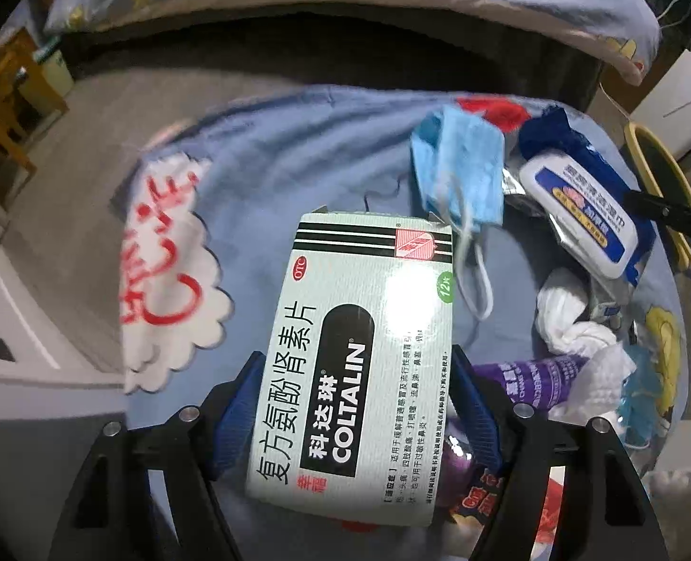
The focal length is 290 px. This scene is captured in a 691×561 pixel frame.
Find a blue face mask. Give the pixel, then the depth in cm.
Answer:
(462,175), 14.3 cm

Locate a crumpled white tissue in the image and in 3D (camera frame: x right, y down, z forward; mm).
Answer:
[576,330], at (144, 32, 139)

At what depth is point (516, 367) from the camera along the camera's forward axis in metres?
0.125

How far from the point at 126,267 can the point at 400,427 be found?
181 mm

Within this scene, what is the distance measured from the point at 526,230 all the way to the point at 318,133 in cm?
16.0

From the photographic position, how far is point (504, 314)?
0.161m

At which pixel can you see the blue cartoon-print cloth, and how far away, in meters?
(309, 164), 0.172 meters

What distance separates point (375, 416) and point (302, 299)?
53mm

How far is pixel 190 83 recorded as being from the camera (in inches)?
20.53

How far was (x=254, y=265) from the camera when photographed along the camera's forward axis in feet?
0.506

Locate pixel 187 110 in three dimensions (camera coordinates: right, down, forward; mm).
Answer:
(-351, -368, 492)

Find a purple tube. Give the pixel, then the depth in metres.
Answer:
(538, 375), 0.122 metres

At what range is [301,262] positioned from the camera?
0.122 m

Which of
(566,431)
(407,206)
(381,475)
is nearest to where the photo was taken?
(566,431)

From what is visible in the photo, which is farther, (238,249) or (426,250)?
(238,249)

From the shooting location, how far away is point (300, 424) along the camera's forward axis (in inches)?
3.72

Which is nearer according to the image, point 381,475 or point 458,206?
point 381,475

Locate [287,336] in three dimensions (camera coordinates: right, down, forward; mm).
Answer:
(-22, 21, 109)

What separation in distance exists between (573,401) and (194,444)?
159 mm

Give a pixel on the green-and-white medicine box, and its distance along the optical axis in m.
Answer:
[358,346], 0.105 m

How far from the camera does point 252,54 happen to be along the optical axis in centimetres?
55.2

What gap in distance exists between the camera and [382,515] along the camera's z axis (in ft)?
0.251
